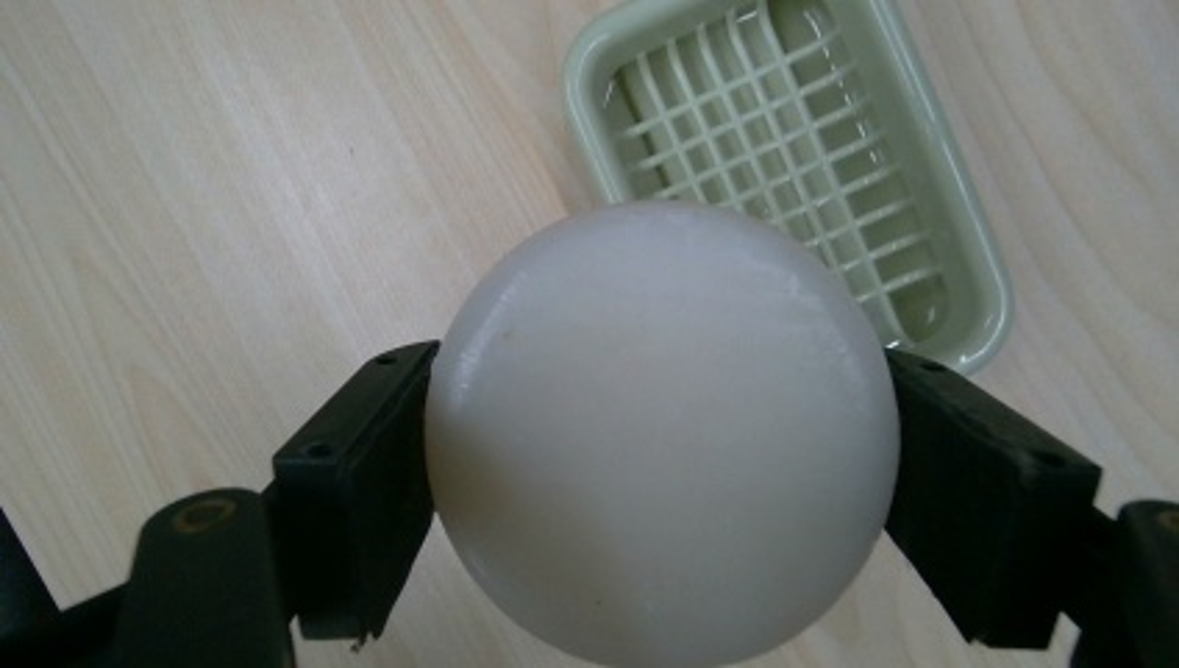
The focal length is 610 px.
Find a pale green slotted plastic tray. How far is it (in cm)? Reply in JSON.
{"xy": [752, 104], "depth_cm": 16.3}
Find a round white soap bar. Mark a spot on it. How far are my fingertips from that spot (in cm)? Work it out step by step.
Where the fingertips would meet: pixel (636, 368), depth ~ 11.2 cm
Round white soap bar: pixel (660, 410), depth ~ 7.6 cm
Forward = object depth - fingertip depth = 7.6 - 11.2 = -3.6 cm
Right of the fingertips ~ 0.0 cm
Down from the fingertips ~ 0.3 cm
Straight-line distance = sqrt(forward**2 + right**2 + down**2) = sqrt((-3.6)**2 + 0.0**2 + 0.3**2) = 3.6 cm
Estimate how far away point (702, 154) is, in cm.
16.9
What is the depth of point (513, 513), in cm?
8.0
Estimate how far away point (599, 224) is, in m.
0.077
